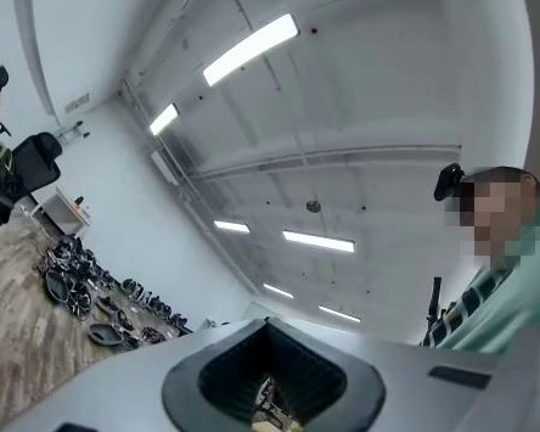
Along the camera's viewing axis, the spot at (209, 253) is 19.3 feet out.
Of the spot at (133, 245) and the spot at (283, 125), the camera is closer to the spot at (283, 125).
From the viewpoint of this photo, the spot at (211, 105) is 9.3 feet away.
Straight-line distance, the spot at (211, 105) to the spot at (111, 318): 12.5 feet.
Between the spot at (213, 231) and the spot at (350, 134), the one that comes first in depth is the spot at (350, 134).
The estimated distance from the spot at (213, 231) to the spot at (209, 253) is 3.2 feet.
